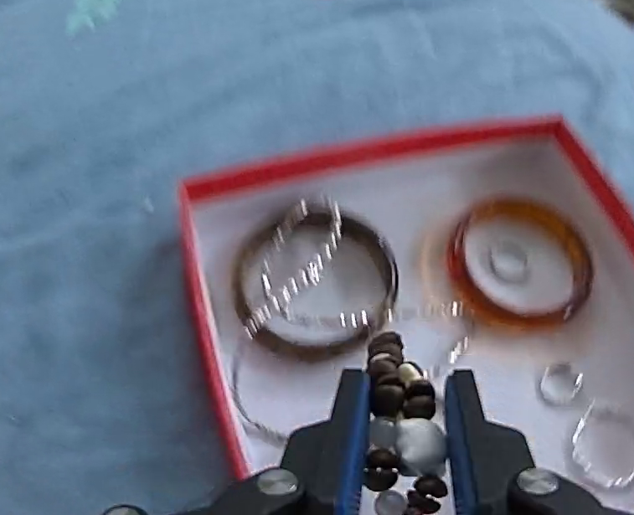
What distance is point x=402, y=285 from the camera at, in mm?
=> Its depth is about 237 millimetres.
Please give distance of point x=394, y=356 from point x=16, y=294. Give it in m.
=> I get 0.196 metres.
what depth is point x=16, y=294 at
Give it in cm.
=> Approximately 22.3 centimetres.
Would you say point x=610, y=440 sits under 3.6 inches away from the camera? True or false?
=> false
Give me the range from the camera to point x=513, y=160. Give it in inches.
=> Somewhere near 10.4 inches.
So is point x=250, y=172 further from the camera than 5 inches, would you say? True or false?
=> true
